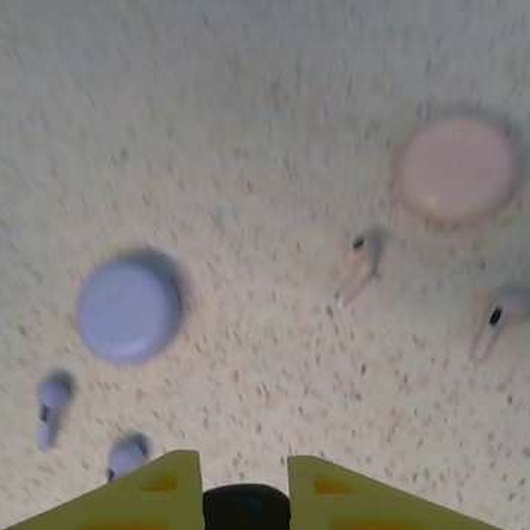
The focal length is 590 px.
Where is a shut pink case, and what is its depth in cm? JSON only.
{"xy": [457, 169], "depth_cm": 24.6}
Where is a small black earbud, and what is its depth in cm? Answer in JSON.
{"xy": [248, 529], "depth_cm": 9.1}
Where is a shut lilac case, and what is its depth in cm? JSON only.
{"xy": [129, 306], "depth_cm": 26.6}
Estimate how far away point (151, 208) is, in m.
0.296
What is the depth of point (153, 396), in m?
0.272
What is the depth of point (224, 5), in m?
0.315
